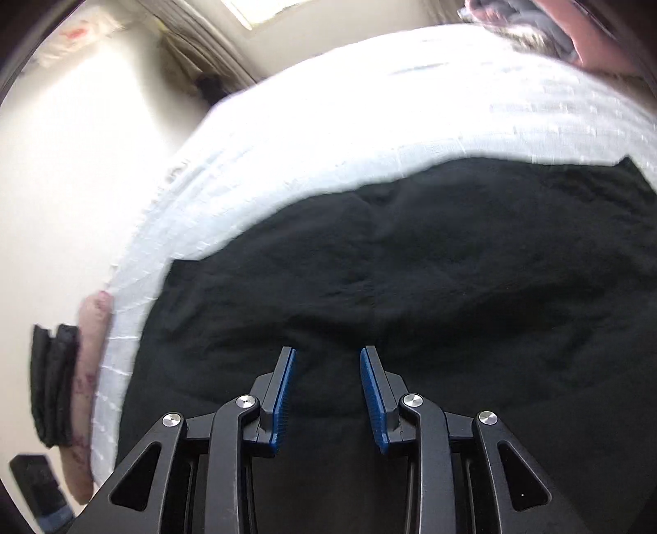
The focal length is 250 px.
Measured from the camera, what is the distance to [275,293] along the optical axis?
0.163m

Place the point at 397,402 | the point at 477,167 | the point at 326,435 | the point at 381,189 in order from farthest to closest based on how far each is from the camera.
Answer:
the point at 381,189 > the point at 477,167 > the point at 326,435 > the point at 397,402

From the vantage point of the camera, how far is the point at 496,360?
10.2 cm

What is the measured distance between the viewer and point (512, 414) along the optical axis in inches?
3.38

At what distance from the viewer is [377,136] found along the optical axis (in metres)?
0.269

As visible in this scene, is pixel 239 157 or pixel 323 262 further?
pixel 239 157

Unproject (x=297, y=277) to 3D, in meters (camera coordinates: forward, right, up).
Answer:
(0.164, -0.022, 0.006)

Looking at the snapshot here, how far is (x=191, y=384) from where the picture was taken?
0.550ft

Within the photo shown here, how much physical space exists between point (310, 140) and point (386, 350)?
33.9 cm

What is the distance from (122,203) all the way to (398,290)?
5.202ft

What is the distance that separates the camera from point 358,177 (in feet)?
0.796

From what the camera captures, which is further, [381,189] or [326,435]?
[381,189]

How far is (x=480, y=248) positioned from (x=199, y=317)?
21.3 centimetres

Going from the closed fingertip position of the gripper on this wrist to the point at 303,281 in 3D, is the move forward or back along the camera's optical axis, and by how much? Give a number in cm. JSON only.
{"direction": "forward", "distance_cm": 3.1}

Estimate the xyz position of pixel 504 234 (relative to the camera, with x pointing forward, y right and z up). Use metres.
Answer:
(0.116, 0.097, 0.030)

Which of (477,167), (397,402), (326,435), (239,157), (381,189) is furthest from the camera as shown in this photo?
(239,157)

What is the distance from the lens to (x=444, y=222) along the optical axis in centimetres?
13.8

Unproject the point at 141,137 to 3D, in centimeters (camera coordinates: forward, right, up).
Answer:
(106.4, -119.9, 95.3)

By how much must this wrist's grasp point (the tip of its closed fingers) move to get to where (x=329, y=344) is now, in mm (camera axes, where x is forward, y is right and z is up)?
(6, -2, 6)

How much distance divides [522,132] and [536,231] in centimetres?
17.9

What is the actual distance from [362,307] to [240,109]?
1004 millimetres

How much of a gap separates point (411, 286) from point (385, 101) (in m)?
0.343

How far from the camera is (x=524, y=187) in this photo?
0.114m

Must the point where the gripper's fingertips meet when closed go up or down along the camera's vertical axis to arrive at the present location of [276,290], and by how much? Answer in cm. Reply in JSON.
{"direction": "up", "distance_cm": 3.5}

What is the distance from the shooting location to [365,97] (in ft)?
1.140

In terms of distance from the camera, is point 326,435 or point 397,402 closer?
point 397,402

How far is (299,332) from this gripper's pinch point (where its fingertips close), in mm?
26
